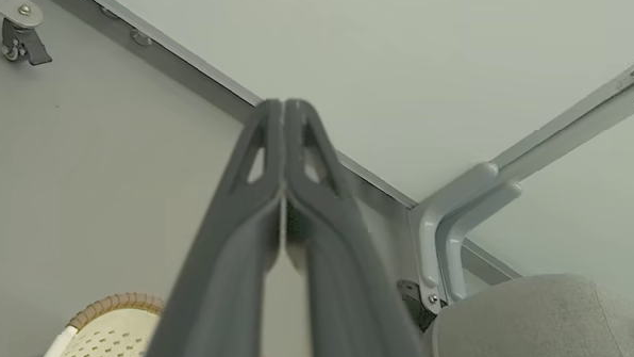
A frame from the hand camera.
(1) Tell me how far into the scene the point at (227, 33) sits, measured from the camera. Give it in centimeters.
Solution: Roughly 74.8 centimeters
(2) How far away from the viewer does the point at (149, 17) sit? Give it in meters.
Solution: Roughly 0.730 meters
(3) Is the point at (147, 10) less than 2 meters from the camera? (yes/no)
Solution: Yes
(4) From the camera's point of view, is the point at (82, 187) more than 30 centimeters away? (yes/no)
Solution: Yes
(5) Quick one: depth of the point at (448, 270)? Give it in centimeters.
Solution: Roughly 98.0 centimeters
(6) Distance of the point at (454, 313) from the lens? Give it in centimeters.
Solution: Roughly 76.1 centimeters
